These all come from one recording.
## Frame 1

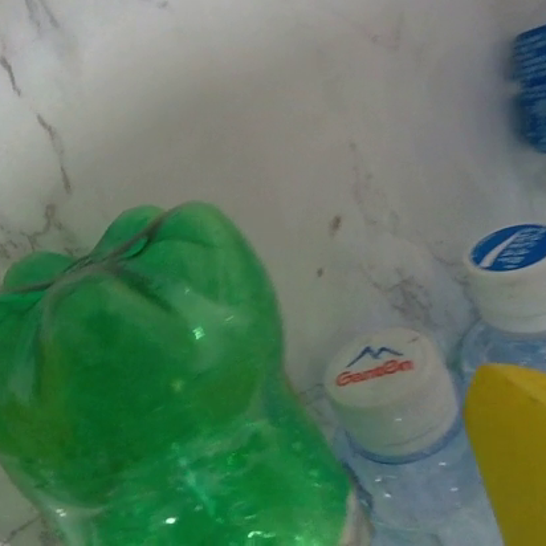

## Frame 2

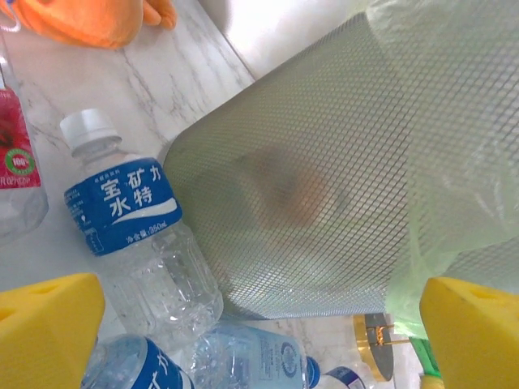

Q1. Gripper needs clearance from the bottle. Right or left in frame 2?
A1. right

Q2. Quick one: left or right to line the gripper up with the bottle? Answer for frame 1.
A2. right

